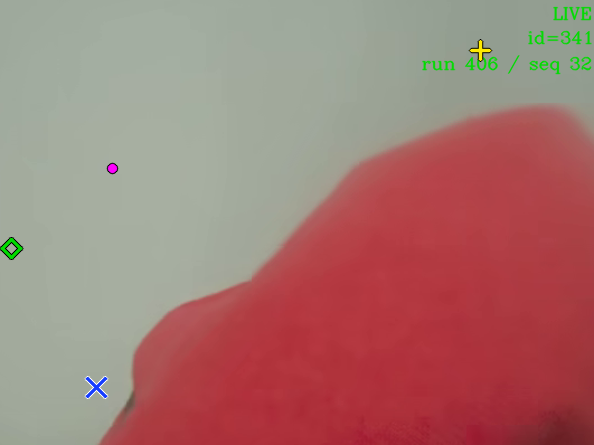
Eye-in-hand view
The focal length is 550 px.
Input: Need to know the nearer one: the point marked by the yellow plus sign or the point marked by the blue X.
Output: point marked by the blue X
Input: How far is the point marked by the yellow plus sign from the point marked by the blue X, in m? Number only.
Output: 0.74
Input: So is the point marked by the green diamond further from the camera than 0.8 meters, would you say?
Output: no
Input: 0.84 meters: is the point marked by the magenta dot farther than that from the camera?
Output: no
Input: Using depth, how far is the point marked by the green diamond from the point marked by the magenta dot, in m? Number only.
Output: 0.15
